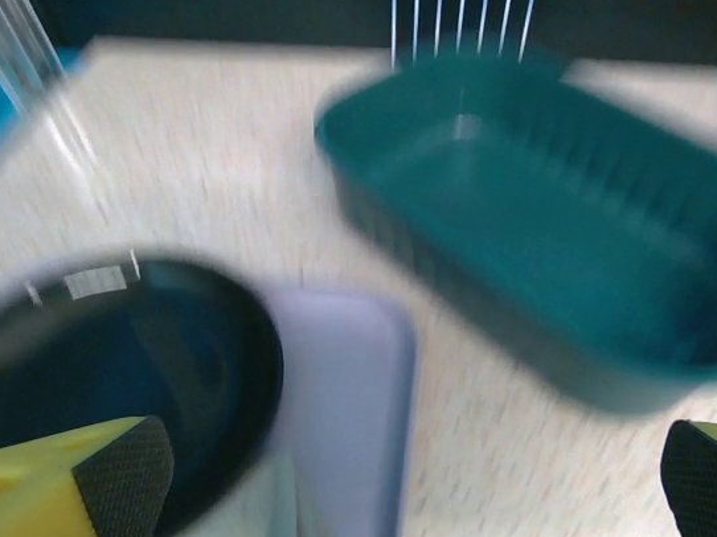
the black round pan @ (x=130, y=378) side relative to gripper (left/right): left
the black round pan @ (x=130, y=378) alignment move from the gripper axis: 133 millimetres to the left; 85 millimetres down
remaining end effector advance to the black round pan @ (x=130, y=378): 116 millimetres
